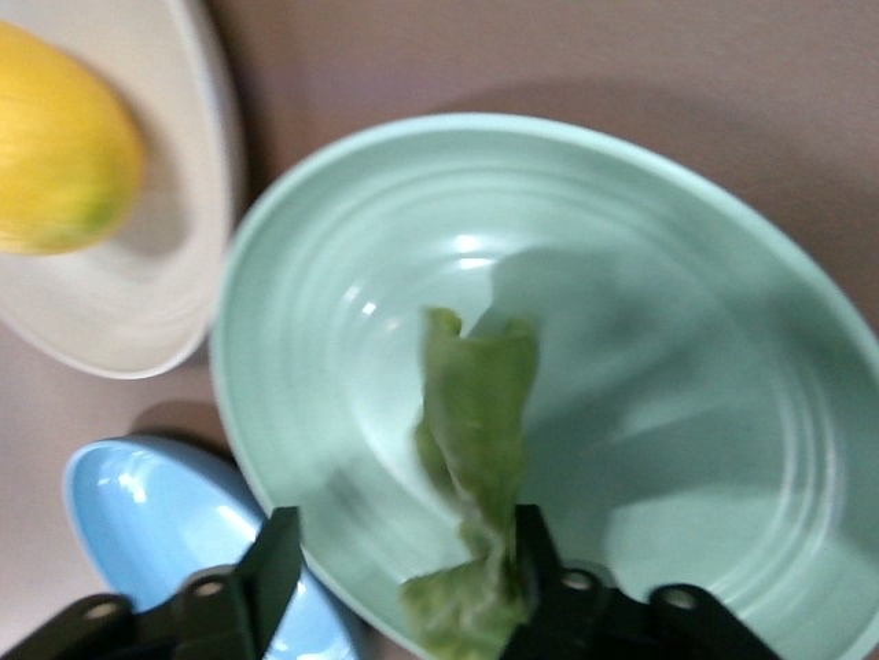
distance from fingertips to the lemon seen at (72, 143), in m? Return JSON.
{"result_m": 0.148}
